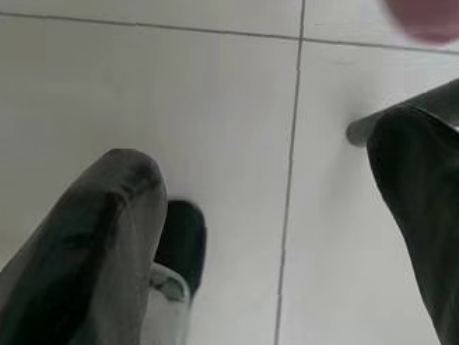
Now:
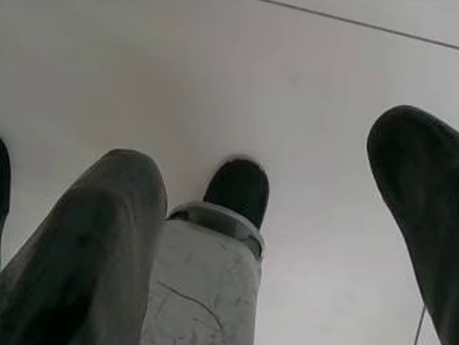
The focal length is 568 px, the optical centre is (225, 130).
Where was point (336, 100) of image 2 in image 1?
[162, 103]
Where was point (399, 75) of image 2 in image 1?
[219, 70]
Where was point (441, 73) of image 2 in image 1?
[259, 63]
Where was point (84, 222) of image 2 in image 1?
on the gripper
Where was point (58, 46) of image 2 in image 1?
out of view
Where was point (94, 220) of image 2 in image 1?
on the gripper
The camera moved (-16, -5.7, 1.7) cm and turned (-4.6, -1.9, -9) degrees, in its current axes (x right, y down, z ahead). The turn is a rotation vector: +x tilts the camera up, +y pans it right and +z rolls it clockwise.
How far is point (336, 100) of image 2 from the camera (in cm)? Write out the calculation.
In image 1: (162, 103)
Lens distortion: small
With the camera's turn undone = (162, 103) rotated by (4.6, 1.9, 9) degrees = (189, 49)
Shift in x = 189 - 336 = -147 px
Pixels from centre = 189 - 225 = -36 px
Depth = (focal length * move right - pixels from centre * move ahead) / shift = (568 * (-16) - (-36) * 1.7) / (-147) = (-9088 - (-61.2)) / (-147) = -9026.8 / (-147) = 61.4 cm
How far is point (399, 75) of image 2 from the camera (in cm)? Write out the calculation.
In image 1: (219, 70)
Lens distortion: small
With the camera's turn undone = (219, 70) rotated by (4.6, 1.9, 9) degrees = (251, 25)
Shift in x = 251 - 399 = -148 px
Pixels from centre = 251 - 225 = 26 px
Depth = (focal length * move right - pixels from centre * move ahead) / shift = (568 * (-16) - 26 * 1.7) / (-148) = (-9088 - 44.2) / (-148) = -9132.2 / (-148) = 61.7 cm
